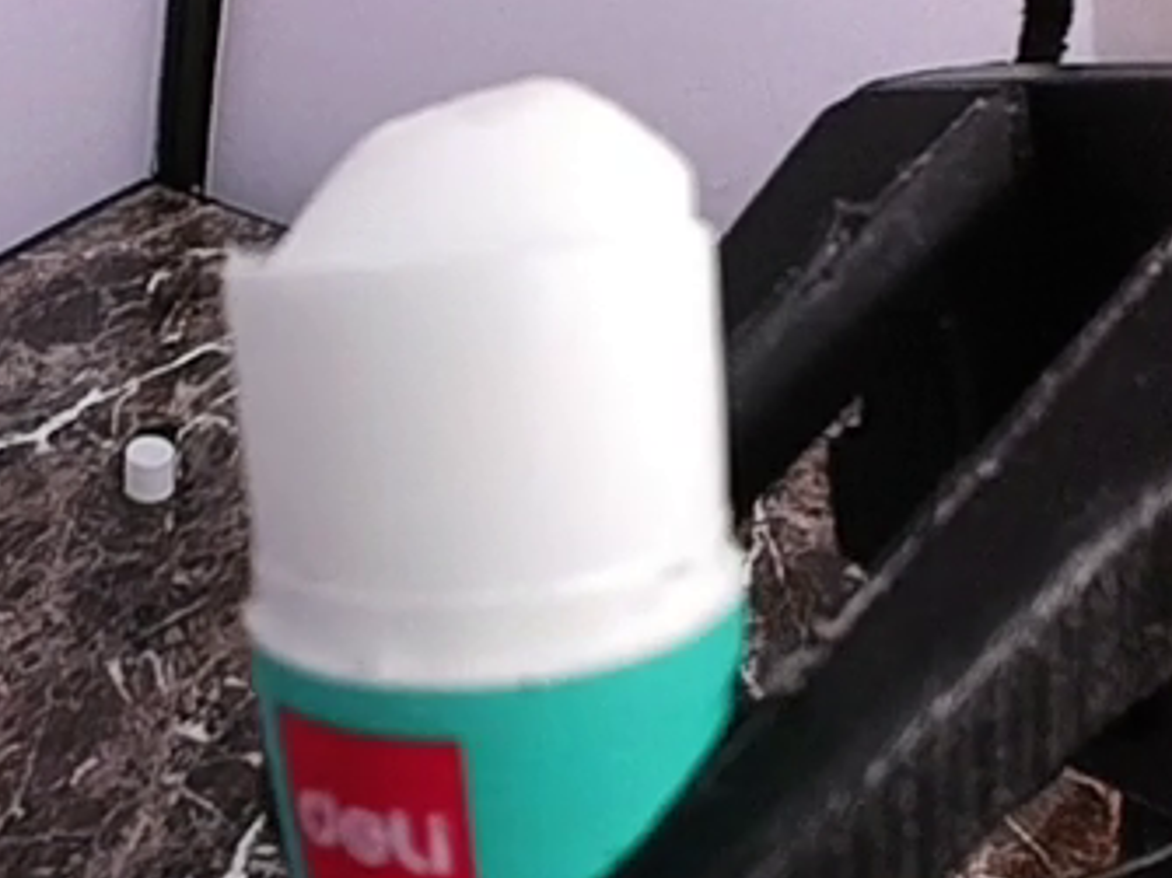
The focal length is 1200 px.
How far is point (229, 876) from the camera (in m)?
0.410
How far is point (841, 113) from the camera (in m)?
0.094
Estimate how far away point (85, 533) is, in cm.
52.2
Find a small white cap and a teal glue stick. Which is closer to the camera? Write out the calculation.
Small white cap: at (152, 459), depth ≈ 54.2 cm
Teal glue stick: at (477, 337), depth ≈ 4.3 cm
Compare the depths: 4.3 < 54.2
Closer to the camera: teal glue stick
